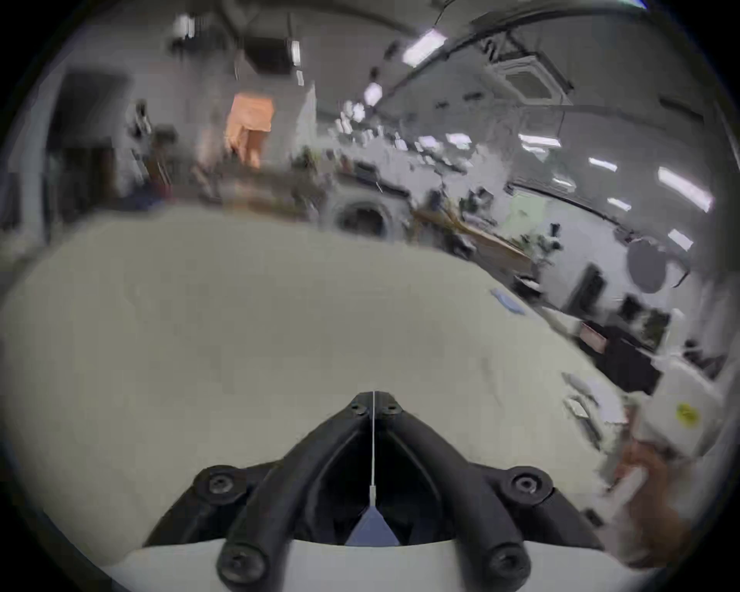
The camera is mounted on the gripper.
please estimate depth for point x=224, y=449 6.7 inches.
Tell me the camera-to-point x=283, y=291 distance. 17.9 inches.
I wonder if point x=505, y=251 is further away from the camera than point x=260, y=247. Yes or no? Yes.
